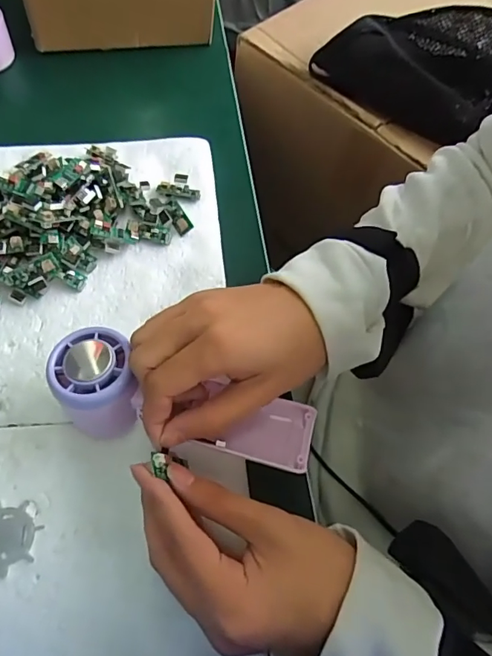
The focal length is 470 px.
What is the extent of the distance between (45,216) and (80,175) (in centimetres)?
6.2

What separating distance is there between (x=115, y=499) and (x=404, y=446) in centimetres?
21.0

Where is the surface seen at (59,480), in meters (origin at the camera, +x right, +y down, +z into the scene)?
(-0.126, 0.102, 0.302)

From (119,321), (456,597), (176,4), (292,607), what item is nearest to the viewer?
(292,607)

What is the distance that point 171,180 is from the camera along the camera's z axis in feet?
1.374

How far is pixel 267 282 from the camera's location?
0.314 m

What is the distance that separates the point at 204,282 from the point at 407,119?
285mm

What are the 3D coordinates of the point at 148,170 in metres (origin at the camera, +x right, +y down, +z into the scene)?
(-0.093, -0.146, 0.423)

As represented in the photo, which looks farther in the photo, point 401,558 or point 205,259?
point 205,259

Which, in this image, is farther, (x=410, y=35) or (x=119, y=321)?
(x=410, y=35)

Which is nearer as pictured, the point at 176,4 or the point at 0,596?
the point at 0,596

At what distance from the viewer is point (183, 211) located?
1.324 ft

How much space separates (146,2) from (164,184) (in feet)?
0.673

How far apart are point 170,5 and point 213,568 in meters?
0.509

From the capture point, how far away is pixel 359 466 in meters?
0.432

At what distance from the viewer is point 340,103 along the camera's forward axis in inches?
19.88

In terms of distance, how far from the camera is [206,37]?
1.682 ft

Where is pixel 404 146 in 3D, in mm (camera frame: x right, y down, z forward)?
(147, -177, 484)

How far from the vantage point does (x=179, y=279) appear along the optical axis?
1.257ft

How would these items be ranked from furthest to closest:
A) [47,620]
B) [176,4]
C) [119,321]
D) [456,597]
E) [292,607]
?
[176,4]
[119,321]
[456,597]
[47,620]
[292,607]

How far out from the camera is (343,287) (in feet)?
0.963

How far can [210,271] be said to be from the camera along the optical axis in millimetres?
388
